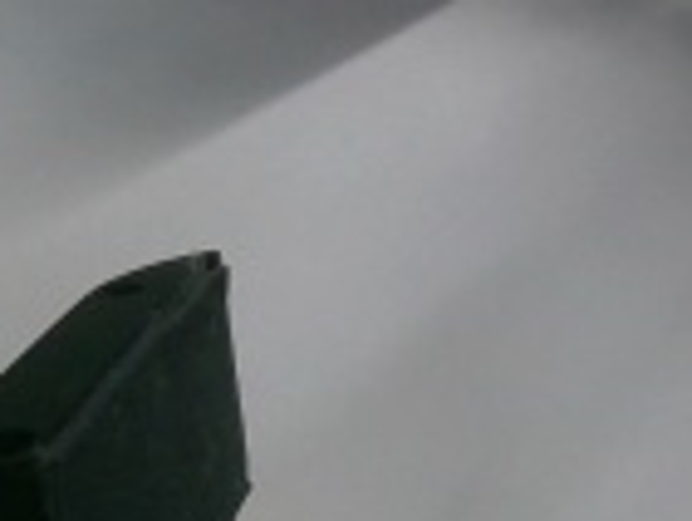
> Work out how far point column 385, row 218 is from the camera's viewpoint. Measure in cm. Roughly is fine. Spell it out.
twenty centimetres
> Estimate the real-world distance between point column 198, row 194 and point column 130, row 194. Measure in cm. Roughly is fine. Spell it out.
one centimetre
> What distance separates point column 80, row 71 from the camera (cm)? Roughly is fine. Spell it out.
twenty-one centimetres
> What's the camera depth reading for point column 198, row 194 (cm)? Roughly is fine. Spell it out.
twenty centimetres
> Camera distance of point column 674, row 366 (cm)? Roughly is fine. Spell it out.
nineteen centimetres
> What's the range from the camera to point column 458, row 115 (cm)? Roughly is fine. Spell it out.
twenty-two centimetres
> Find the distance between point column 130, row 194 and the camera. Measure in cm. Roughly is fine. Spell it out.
twenty centimetres
